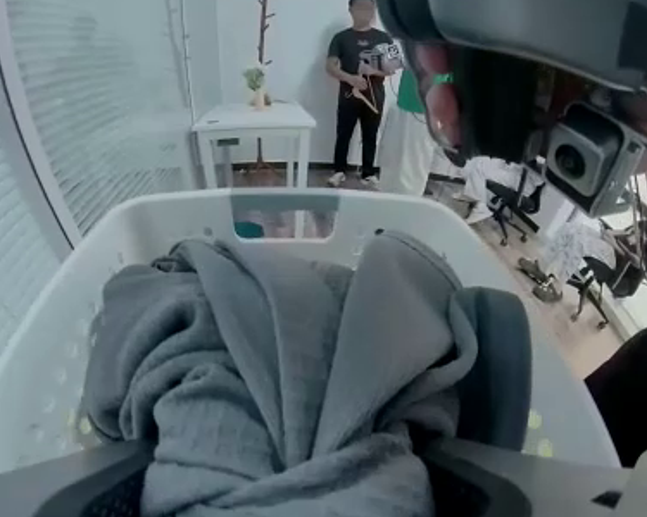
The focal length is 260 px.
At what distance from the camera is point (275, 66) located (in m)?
2.15

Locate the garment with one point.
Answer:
[288,381]

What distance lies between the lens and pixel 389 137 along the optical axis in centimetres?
213.0

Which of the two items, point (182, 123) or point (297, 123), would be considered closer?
point (182, 123)

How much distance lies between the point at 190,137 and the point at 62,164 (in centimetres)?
98.3

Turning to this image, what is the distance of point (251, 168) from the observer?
10.622 ft

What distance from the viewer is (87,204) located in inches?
16.57

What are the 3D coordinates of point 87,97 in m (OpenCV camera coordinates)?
(-0.476, -0.374, 0.394)

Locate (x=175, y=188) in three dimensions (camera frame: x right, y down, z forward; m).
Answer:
(-0.612, -0.316, 1.001)

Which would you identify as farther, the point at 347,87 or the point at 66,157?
the point at 347,87

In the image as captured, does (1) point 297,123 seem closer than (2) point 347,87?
Yes

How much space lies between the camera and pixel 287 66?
2.19 metres

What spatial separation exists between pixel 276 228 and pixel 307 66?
5.150 ft

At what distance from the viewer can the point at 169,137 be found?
915 mm

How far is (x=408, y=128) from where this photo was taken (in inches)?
72.73

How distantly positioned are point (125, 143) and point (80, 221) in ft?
0.99

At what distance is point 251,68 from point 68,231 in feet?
5.19

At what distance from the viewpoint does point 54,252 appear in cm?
33.3
